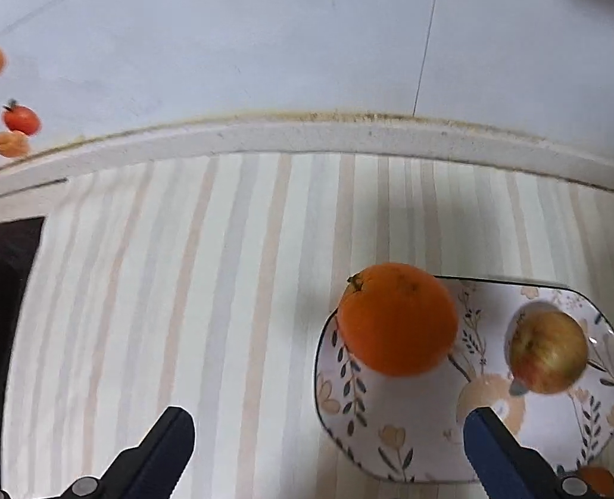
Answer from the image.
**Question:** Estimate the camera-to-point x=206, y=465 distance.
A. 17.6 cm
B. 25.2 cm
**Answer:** B

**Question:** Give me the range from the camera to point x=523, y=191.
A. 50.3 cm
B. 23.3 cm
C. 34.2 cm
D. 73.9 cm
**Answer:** C

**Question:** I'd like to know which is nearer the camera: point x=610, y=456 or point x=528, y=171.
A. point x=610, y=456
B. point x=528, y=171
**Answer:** A

